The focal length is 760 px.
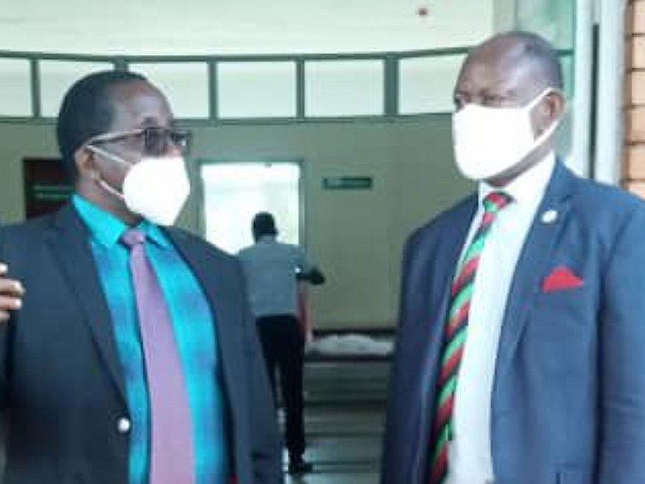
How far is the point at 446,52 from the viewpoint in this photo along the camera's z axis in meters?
7.08

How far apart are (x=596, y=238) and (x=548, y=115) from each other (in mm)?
251

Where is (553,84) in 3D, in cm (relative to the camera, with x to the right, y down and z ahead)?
(41, -28, 138)

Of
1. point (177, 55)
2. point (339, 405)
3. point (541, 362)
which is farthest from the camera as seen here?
point (177, 55)

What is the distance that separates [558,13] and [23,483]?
5.67 feet

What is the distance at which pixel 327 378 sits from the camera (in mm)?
6594

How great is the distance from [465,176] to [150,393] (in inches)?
27.6

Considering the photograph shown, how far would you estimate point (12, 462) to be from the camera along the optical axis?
1.24m

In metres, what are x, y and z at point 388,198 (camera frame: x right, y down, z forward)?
(0.63, -0.41, 7.36)

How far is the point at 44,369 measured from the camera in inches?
47.8

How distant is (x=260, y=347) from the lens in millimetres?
1524

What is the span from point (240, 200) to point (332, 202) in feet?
2.95

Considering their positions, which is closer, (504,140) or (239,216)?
(504,140)

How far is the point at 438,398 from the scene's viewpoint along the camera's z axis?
4.60 feet

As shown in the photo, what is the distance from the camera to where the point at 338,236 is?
7404 millimetres

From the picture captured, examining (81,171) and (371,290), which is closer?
(81,171)

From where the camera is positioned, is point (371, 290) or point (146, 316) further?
point (371, 290)

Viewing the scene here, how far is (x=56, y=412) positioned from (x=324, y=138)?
6268mm

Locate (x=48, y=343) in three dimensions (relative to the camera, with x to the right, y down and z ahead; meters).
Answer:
(-0.44, 0.16, 1.22)

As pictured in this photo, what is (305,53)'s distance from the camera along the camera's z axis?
7.70m

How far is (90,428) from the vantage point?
3.99 ft

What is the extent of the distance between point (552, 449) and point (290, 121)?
6.32 m

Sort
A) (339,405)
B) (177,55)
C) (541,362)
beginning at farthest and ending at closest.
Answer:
(177,55), (339,405), (541,362)
